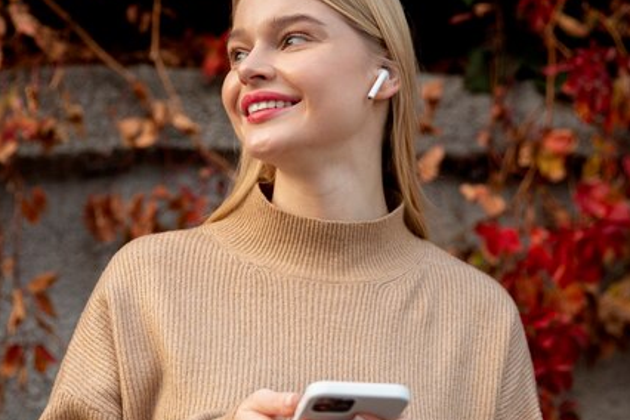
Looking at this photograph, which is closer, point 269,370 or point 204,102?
point 269,370

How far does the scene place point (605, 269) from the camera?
10.1ft

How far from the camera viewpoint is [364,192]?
2.19 m

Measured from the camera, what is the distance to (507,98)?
3.15 m

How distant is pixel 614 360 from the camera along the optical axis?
3.06 metres

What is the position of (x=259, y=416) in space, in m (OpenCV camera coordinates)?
(-0.07, 0.26, 1.73)

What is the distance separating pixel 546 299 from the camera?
295 cm

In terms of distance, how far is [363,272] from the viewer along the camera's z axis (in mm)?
2146

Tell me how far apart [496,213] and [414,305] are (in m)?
0.92

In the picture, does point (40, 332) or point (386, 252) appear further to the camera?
point (40, 332)

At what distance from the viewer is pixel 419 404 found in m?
2.02

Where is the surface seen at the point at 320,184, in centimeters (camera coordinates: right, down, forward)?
(1, -4, 213)

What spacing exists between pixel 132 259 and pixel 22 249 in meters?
1.00

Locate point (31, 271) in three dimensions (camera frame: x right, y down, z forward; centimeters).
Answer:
(-61, 13, 303)

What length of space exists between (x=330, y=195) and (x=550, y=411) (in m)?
1.01

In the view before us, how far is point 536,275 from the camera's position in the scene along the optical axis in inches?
115

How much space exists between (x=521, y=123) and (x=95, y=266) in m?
1.00

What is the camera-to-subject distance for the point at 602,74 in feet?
9.81

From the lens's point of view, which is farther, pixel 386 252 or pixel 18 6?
pixel 18 6

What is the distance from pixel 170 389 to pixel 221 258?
0.23m

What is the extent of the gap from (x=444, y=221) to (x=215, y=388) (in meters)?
1.23
